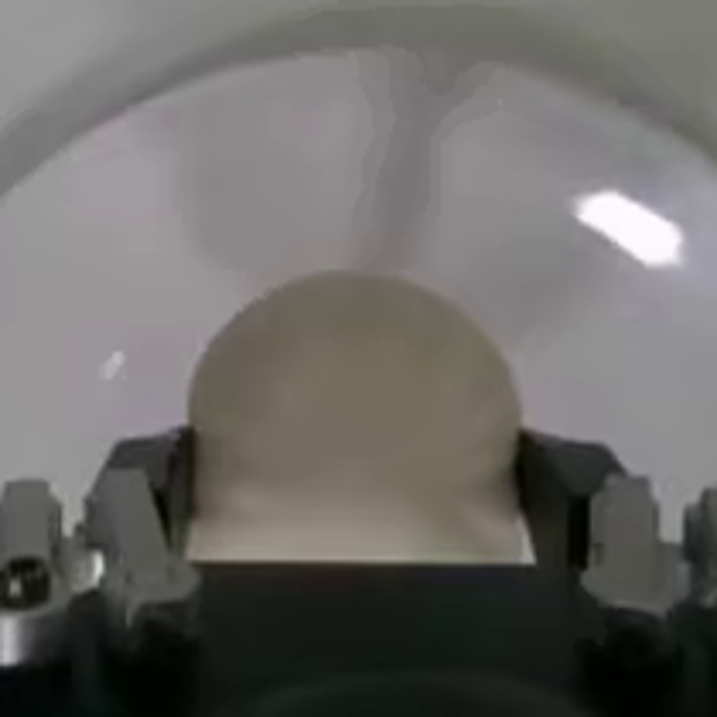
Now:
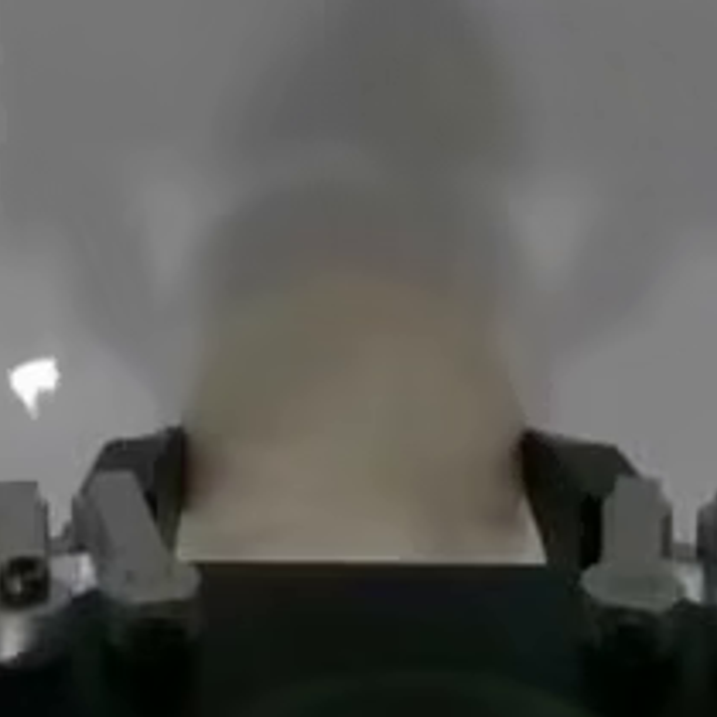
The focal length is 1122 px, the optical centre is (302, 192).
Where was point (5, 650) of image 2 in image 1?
on the gripper
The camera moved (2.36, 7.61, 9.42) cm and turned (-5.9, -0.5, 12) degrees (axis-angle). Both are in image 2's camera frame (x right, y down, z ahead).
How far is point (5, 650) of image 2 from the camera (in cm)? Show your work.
In image 1: it moves with the camera, so can't triangulate
Depth by eye ≈ 14.3 cm
